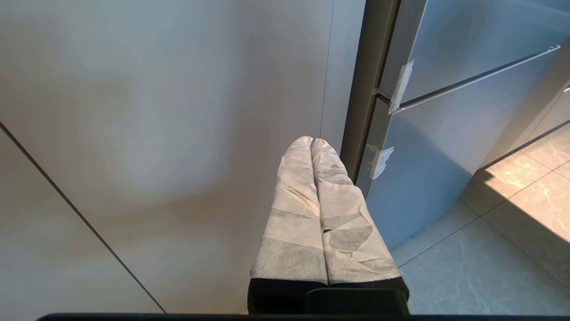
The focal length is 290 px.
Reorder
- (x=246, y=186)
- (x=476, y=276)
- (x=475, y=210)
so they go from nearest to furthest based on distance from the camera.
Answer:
(x=246, y=186) < (x=476, y=276) < (x=475, y=210)

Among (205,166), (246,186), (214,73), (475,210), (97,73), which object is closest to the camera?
(97,73)

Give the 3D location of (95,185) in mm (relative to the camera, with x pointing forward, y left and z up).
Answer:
(418, 273, -27)

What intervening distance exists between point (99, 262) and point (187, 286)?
0.846ft

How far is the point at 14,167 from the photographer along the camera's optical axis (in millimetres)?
347

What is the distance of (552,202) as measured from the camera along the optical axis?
142.6cm

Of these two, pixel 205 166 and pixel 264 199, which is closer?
pixel 205 166

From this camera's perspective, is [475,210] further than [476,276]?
Yes

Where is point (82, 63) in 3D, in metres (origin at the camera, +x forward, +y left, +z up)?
(0.320, 0.224, 0.115)

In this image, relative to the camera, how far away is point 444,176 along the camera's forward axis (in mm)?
964

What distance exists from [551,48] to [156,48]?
97.1 centimetres

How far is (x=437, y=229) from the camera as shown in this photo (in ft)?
4.282

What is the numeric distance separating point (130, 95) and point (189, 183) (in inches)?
7.42

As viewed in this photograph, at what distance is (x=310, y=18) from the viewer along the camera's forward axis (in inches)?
17.35

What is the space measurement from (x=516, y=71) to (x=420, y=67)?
42.0 centimetres

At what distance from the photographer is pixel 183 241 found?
0.603 m

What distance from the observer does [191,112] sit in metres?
0.430

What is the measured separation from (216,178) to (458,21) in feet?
1.637

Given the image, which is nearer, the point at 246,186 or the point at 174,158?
the point at 174,158

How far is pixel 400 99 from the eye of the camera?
548 millimetres

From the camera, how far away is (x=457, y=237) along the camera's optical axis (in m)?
1.281

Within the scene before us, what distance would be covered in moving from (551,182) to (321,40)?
1717 millimetres

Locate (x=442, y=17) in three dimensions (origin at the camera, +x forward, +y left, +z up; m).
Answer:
(0.464, -0.251, 0.239)
